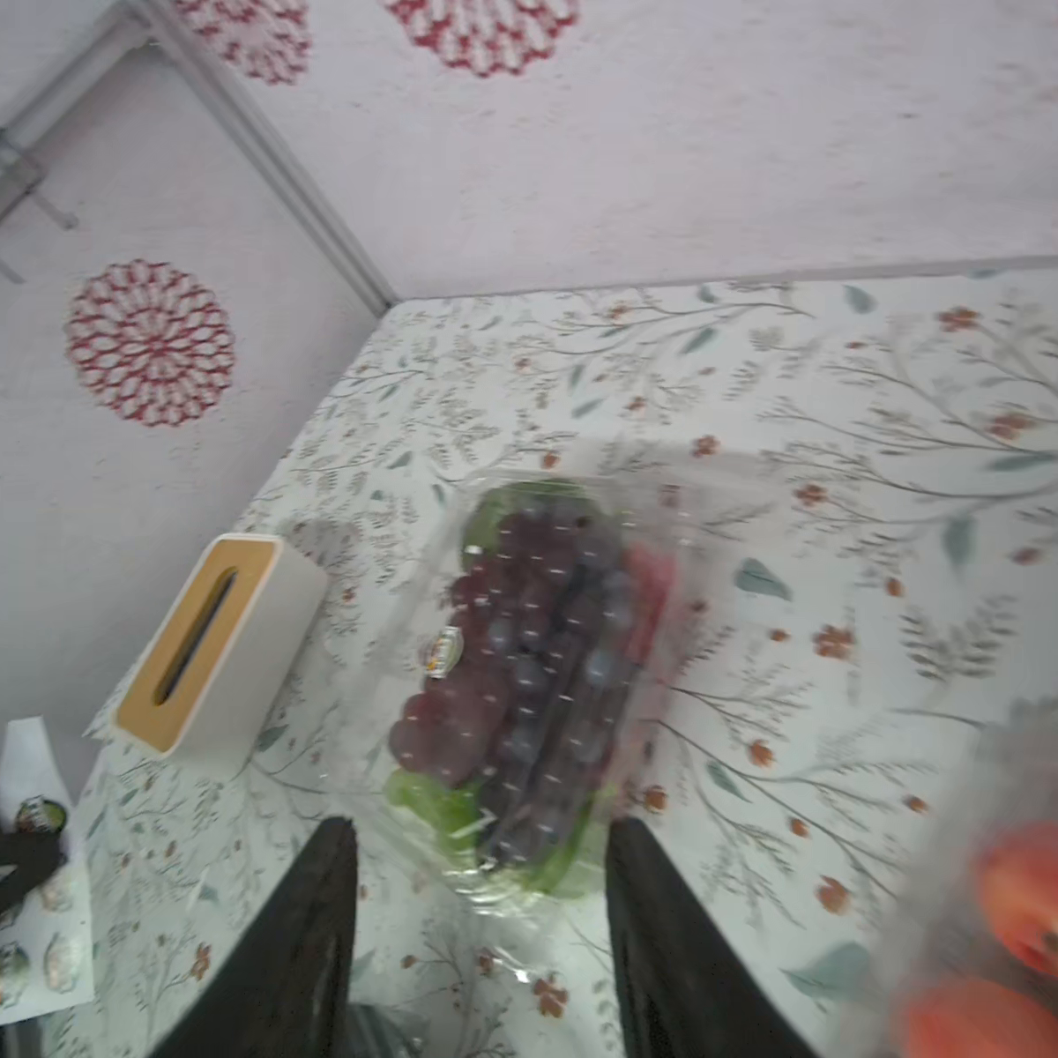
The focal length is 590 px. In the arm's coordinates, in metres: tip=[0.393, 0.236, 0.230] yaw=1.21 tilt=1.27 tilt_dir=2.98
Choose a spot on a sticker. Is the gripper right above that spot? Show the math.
Sticker: pixel (8, 972)
Spot straight below the gripper: (784, 1007)
Error right in the image ~ -0.276 m
Error up in the image ~ 0.010 m
Image right, in the arm's axes = (cos(yaw), sin(yaw)) = (cos(1.21), sin(1.21)) = (0.353, 0.936)
Image up, in the arm's axes = (-sin(yaw), cos(yaw)) = (-0.936, 0.353)
Move = error right * image right + error up * image up = -0.276 * (0.353, 0.936) + 0.010 * (-0.936, 0.353) = (-0.107, -0.255) m
Goal = tip + move = (0.393, 0.236) + (-0.107, -0.255) = (0.286, -0.019) m
Length of the move = sqrt((-0.107)**2 + (-0.255)**2) = 0.277 m
Lined up (within 0.02 m)? 0.277 >= 0.02, so no
